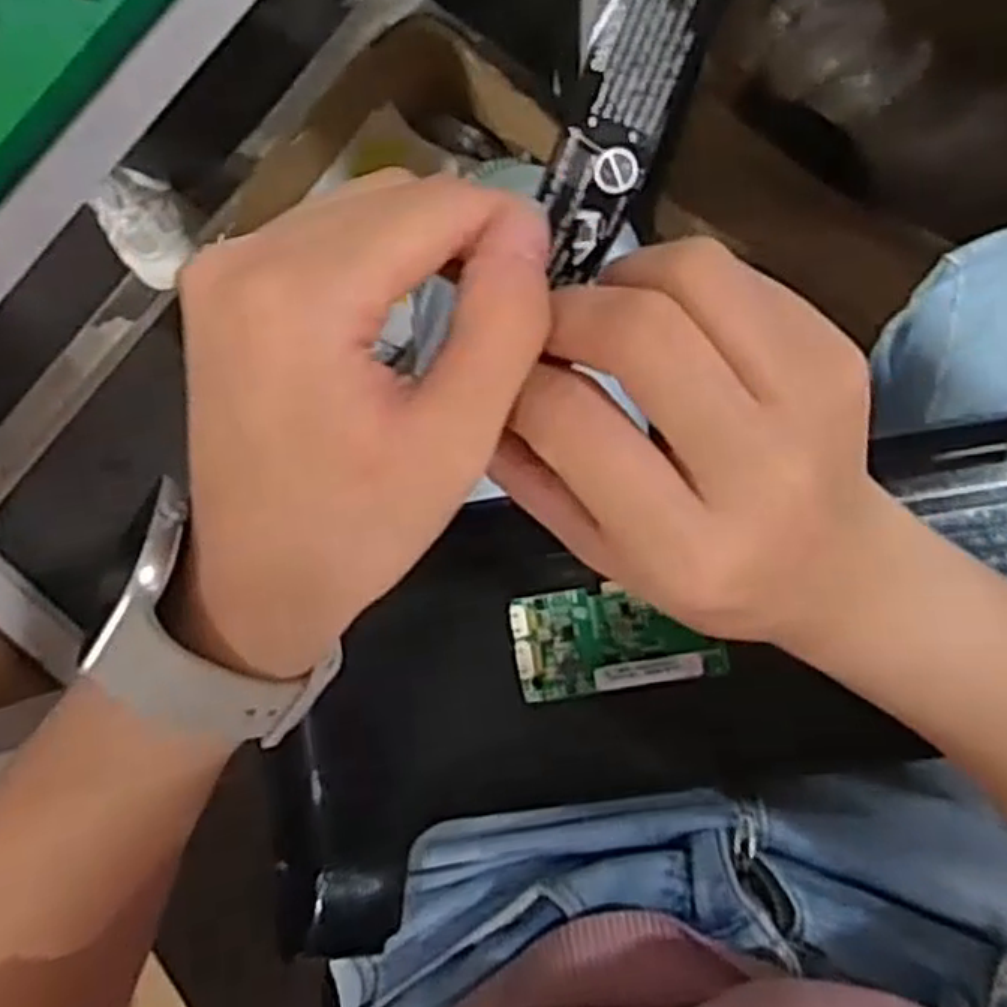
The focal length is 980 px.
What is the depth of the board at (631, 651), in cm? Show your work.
Endpoints: (517, 679), (723, 645)
Real size ≈ 9.8 cm
Apparent size = √((723 − 517)² + (679 − 645)²) = 209 px
Distance = focal length × real size / apparent size = 980 × 9.8 / 209 = 46.0 cm
